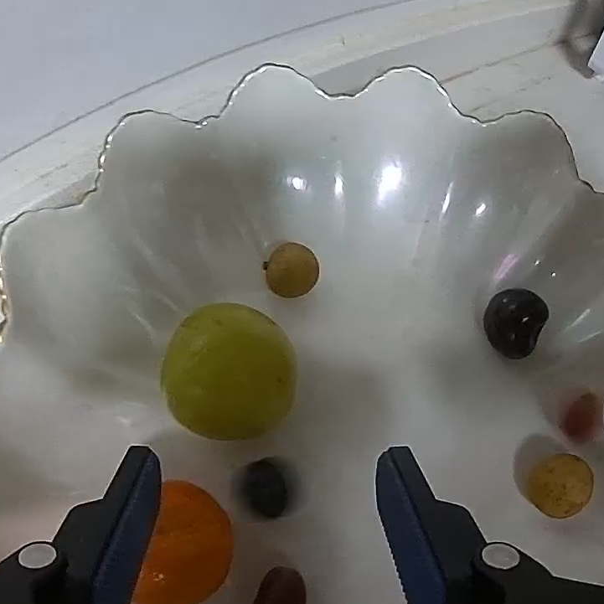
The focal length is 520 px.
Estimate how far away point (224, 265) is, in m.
0.214
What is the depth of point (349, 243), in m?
0.225
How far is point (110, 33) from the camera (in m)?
0.175
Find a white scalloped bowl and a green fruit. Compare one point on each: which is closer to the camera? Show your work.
White scalloped bowl: pixel (425, 209), depth ≈ 21.8 cm
Green fruit: pixel (229, 364), depth ≈ 16.5 cm
Comparison: 16.5 < 21.8
Closer to the camera: green fruit
